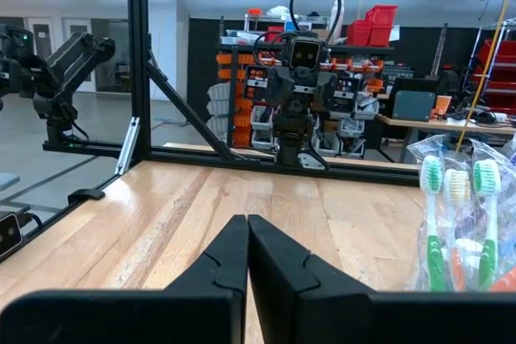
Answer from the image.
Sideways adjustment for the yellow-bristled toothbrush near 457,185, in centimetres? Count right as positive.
+18.4
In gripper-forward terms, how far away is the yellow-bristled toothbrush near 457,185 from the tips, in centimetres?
13.3
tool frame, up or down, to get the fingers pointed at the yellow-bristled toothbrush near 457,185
down
